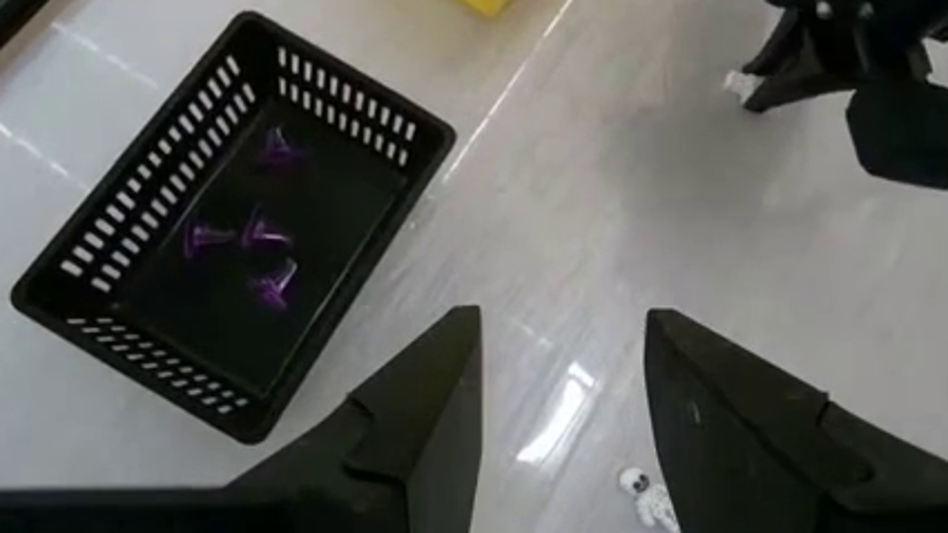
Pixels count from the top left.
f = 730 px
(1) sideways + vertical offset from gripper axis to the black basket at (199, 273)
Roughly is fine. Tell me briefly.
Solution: It's 6 in left and 3 in down.
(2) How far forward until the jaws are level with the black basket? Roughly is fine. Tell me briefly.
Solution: The black basket is 8 in ahead.
